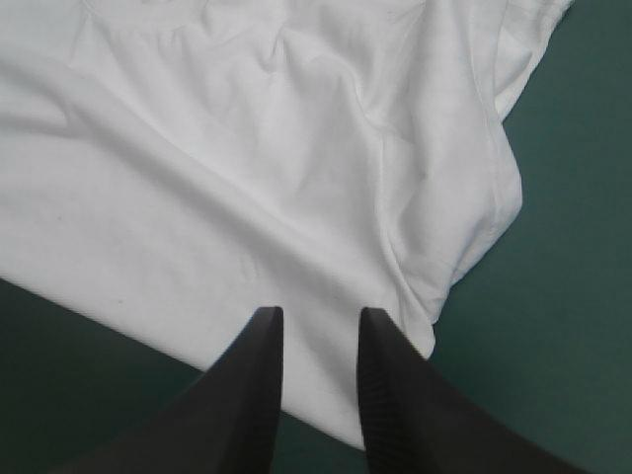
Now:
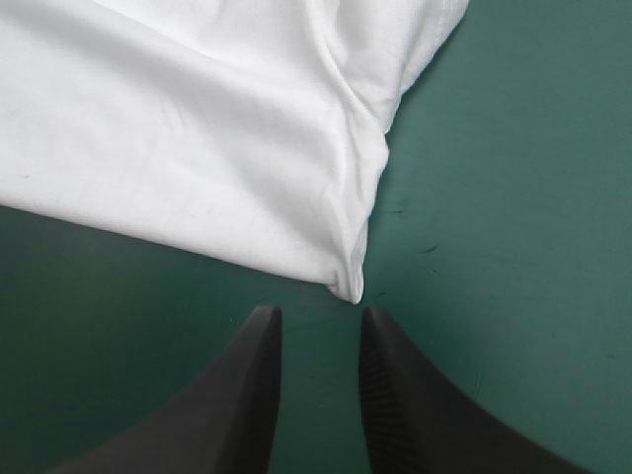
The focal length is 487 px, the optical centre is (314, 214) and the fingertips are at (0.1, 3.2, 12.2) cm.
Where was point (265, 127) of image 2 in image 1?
[327, 297]
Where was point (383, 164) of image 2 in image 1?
[429, 353]
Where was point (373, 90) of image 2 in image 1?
[427, 289]
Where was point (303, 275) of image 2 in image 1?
[346, 438]
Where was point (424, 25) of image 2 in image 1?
[476, 236]
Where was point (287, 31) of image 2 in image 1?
[357, 217]
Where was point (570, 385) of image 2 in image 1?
out of view
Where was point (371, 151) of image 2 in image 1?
[420, 340]
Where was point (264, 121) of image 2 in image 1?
[327, 292]
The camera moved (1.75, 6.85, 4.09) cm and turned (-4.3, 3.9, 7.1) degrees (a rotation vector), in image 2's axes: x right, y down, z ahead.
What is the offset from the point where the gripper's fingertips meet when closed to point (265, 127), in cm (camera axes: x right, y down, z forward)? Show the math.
Same point in image 1: (327, 297)
Lens distortion: small
Corrected for the turn = (327, 297) rotated by (4.3, -3.9, -7.1) degrees = (302, 260)
Parallax in y = 260 − 127 = 133 px
Pixels from centre = 260 − 214 = 46 px
Depth = (focal length × move down − pixels from centre × move ahead) ÷ parallax = (487 × 6.85 − 46 × 4.09) ÷ 133 = (3335.95 − 188.14) ÷ 133 = 3147.81 ÷ 133 = 23.7 cm
Right of the camera = (x − centre x) × depth ÷ focal length = (265 − 314) × 23.7 ÷ 487 = -2.4 cm
Down from the camera = (y − centre y) × depth ÷ focal length = (127 − 214) × 23.7 ÷ 487 = -4.2 cm
Offset = (right, down, depth) − fingertips = (-2.4, -4.2, 23.7) − (0.1, 3.2, 12.2) = (-2.5, -7.4, 11.5) cm
Between the fingers? no
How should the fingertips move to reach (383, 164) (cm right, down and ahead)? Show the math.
Same point in image 1: (429, 353)
Lens distortion: small
Corrected for the turn = (429, 353) rotated by (4.3, -3.9, -7.1) degrees = (406, 300)
Parallax in y = 300 − 164 = 136 px
Pixels from centre = 300 − 214 = 86 px
Depth = (focal length × move down − pixels from centre × move ahead) ÷ parallax = (487 × 6.85 − 86 × 4.09) ÷ 136 = (3335.95 − 351.74) ÷ 136 = 2984.21 ÷ 136 = 21.9 cm
Right of the camera = (x − centre x) × depth ÷ focal length = (383 − 314) × 21.9 ÷ 487 = 3.1 cm
Down from the camera = (y − centre y) × depth ÷ focal length = (164 − 214) × 21.9 ÷ 487 = -2.2 cm
Offset = (right, down, depth) − fingertips = (3.1, -2.2, 21.9) − (0.1, 3.2, 12.2) = (3.0, -5.4, 9.7) cm
Between the fingers? no
